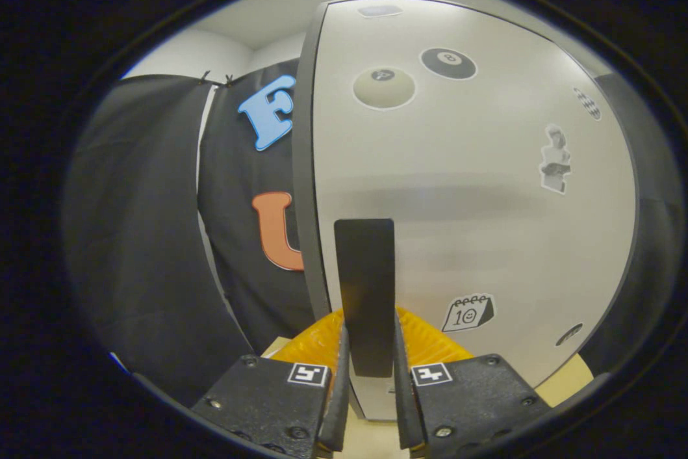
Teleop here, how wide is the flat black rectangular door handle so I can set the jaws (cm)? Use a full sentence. The width across the flat black rectangular door handle works out to 2.9 centimeters.
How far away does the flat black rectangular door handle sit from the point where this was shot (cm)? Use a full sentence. From the lens, the flat black rectangular door handle is about 11.0 centimeters away.
